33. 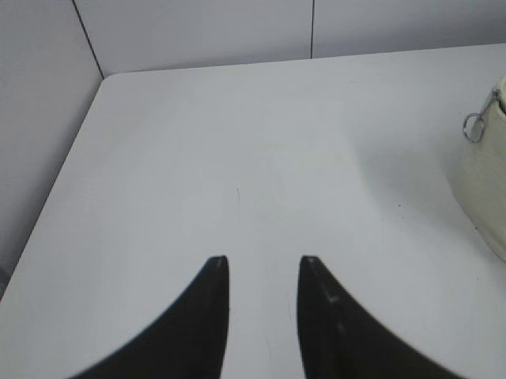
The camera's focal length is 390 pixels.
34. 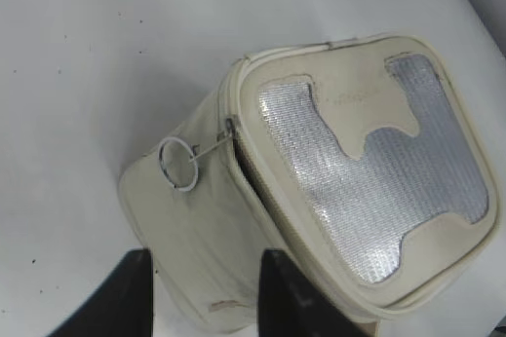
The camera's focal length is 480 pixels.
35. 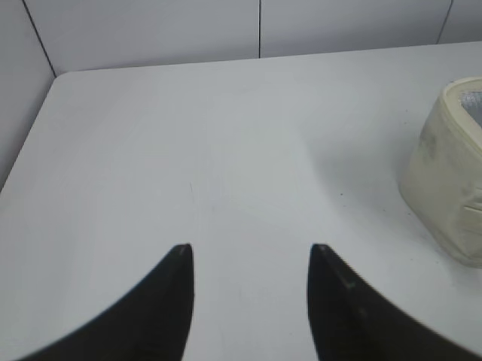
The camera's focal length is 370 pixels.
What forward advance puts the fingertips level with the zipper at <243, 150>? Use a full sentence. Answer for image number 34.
The zipper at <243, 150> lies ahead of the gripper tips, along the gripper axis, by 107 millimetres.
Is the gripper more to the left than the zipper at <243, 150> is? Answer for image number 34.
yes
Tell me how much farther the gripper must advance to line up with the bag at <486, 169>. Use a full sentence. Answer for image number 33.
The approach depth from the fingertips to the bag at <486, 169> is about 262 millimetres.
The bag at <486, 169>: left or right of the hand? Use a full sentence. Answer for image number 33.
To bring the tool in line with the bag at <486, 169>, nudge it right.
